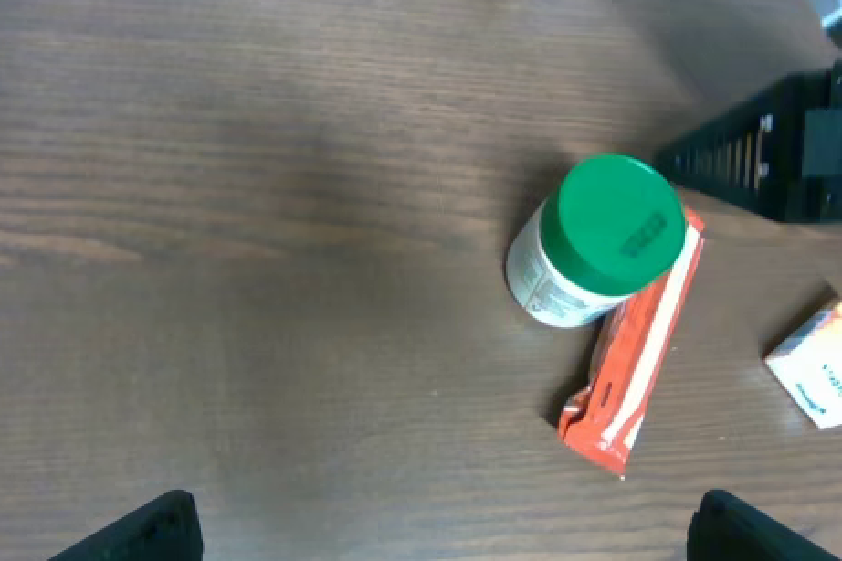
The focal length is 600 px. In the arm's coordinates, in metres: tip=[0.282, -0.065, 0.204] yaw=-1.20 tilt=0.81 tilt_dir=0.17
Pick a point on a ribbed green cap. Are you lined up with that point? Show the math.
Ribbed green cap: at (612, 214)
Where the gripper would land if lowered vertically: (345, 519)
Error right in the picture: about 0.108 m
Error up in the picture: about 0.135 m
Picture right, in the arm's axes = (cos(yaw), sin(yaw)) = (cos(-1.20), sin(-1.20)) = (0.362, -0.932)
Picture up, in the arm's axes = (-sin(yaw), cos(yaw)) = (0.932, 0.362)
Move = error right * picture right + error up * picture up = 0.108 * (0.362, -0.932) + 0.135 * (0.932, 0.362) = (0.165, -0.052) m
Goal = tip + move = (0.282, -0.065) + (0.165, -0.052) = (0.447, -0.117) m
Distance to move = sqrt(0.165^2 + (-0.052)^2) = 0.173 m
Lined up (within 0.02 m)? 0.173 >= 0.02, so no
